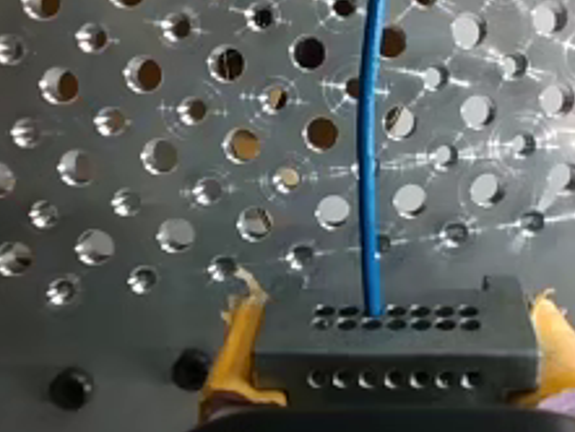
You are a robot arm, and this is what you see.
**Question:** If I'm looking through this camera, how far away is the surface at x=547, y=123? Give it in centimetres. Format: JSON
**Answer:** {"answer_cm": 19.2}

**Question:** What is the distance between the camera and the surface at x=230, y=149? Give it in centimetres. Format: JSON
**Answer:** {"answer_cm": 19.9}

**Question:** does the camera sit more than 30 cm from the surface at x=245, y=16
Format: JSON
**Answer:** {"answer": false}

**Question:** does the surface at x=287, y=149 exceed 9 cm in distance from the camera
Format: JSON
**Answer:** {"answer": true}

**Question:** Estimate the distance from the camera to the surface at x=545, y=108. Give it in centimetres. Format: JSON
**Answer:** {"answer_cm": 19.2}

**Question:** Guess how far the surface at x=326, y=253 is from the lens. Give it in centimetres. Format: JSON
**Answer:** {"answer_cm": 20.0}

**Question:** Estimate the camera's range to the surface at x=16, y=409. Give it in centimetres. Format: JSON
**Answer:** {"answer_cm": 21.1}

